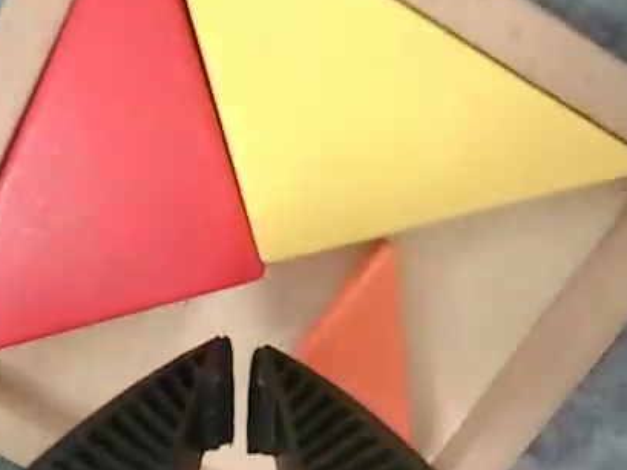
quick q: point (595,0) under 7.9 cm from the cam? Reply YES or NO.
NO
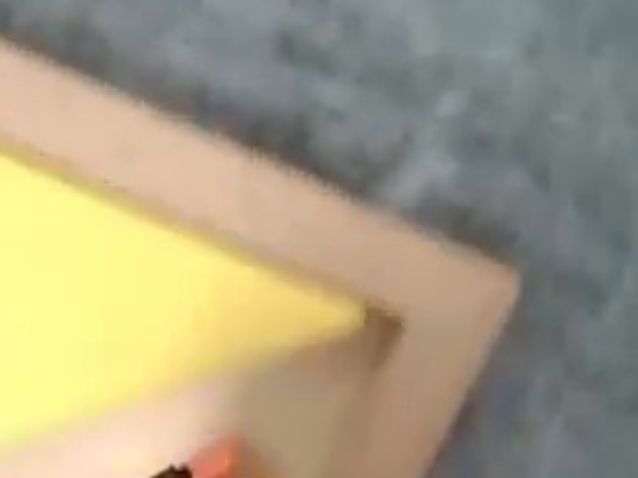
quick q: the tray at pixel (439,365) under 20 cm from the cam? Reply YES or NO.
YES
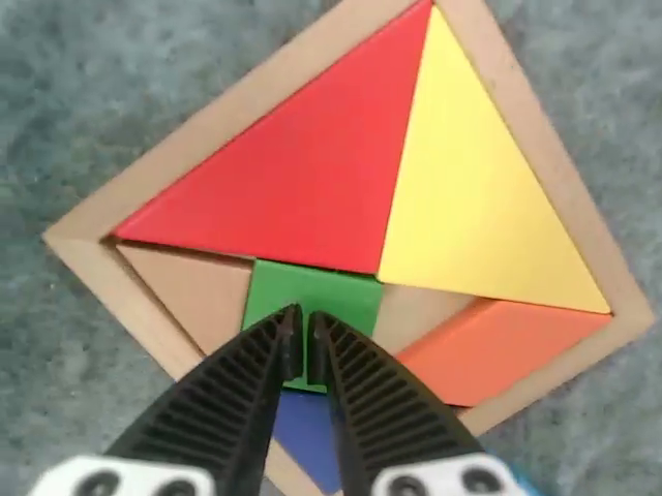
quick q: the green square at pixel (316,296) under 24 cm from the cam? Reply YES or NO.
YES
